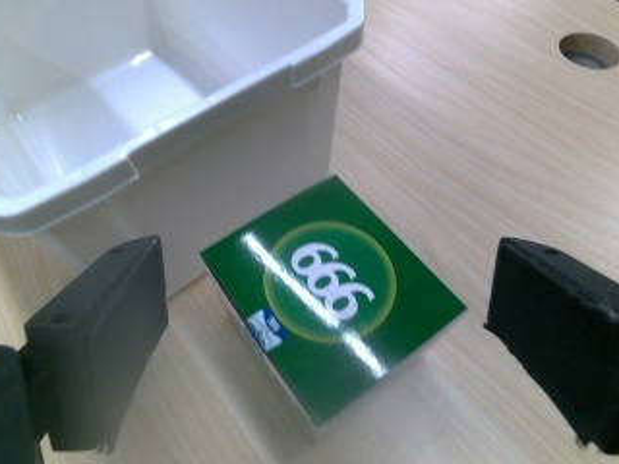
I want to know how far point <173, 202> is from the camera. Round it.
About 18 cm.
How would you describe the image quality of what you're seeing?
The image is bright but slightly soft and grainy, with some glare on shiny surfaces.
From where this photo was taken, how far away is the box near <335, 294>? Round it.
About 17 cm.
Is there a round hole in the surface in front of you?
Yes, there is a round hole in the wooden surface near the upper right.
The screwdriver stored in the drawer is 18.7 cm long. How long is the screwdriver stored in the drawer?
18.7 cm
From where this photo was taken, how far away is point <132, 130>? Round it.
About 31 cm.
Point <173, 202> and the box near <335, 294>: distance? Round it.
About 8 cm.
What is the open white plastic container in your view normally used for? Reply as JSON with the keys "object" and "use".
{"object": "open white plastic container", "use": "holding or storing items"}
